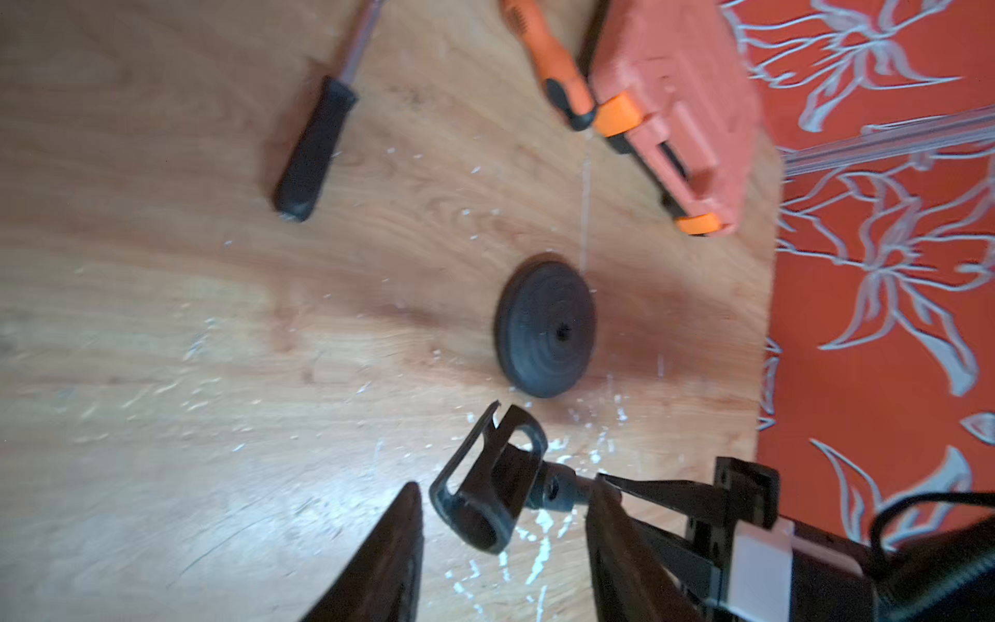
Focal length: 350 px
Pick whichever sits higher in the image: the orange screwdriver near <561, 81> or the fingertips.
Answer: the orange screwdriver near <561, 81>
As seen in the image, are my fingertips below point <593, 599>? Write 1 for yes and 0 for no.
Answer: 0
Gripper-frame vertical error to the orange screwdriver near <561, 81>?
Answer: up 4.3 in
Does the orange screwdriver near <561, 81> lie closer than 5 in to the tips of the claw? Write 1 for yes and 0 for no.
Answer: 0
